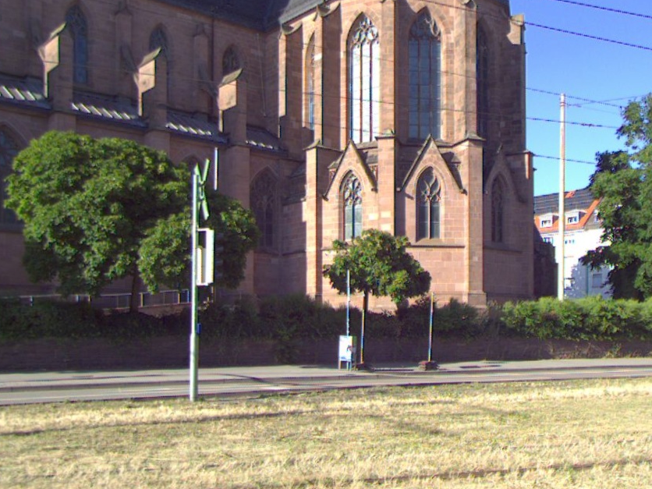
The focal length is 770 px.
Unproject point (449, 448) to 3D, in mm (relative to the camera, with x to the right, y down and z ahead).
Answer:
(1410, 2239, 8525)

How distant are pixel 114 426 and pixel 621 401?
875cm

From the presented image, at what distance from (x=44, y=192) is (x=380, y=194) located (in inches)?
788

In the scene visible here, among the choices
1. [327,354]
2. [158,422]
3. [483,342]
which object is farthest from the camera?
[483,342]

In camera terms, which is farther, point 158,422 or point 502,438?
point 158,422

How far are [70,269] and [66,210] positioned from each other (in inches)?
75.3

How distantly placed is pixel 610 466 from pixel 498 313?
99.4 ft

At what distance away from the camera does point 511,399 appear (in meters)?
14.0

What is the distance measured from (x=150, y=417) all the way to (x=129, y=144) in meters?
18.3

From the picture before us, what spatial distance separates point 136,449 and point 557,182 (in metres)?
35.2

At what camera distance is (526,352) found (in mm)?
34531

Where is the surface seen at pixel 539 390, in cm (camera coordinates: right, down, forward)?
(452, 294, 1577)

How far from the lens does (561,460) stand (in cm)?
778

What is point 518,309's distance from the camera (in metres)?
37.4

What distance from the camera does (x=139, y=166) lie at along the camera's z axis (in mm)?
28474

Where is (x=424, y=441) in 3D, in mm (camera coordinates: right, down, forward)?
(1210, 2301, 9149)

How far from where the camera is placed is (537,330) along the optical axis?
123 feet

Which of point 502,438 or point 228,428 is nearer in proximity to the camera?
point 502,438

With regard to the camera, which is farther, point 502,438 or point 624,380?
point 624,380

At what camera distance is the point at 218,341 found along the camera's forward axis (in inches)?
1185

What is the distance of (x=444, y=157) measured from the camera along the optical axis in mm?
43519

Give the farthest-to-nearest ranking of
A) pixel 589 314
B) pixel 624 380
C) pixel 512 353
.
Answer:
1. pixel 589 314
2. pixel 512 353
3. pixel 624 380

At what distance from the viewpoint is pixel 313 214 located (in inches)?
1779
